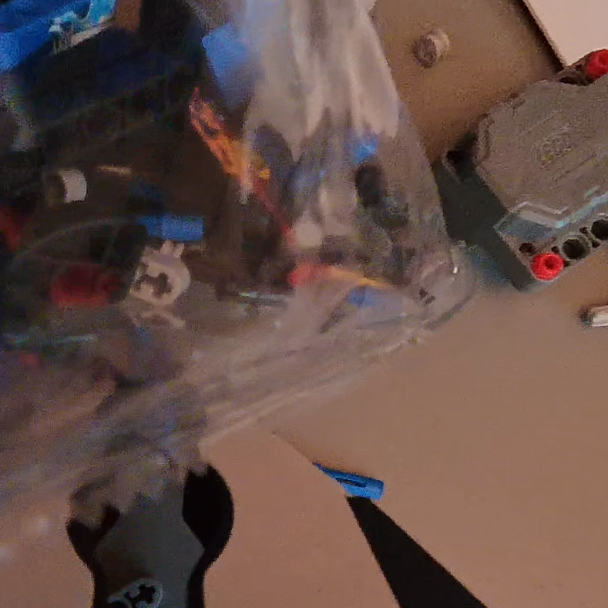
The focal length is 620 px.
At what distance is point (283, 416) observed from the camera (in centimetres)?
15.5

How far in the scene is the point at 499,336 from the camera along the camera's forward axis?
173 millimetres

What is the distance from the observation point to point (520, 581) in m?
0.153

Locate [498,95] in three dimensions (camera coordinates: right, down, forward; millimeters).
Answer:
(46, -50, 196)

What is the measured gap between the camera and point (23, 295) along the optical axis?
69mm

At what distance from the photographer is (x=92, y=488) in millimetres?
89

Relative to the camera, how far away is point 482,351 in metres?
0.171

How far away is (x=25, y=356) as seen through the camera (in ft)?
0.203

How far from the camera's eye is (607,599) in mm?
155

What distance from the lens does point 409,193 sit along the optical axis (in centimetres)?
13.8
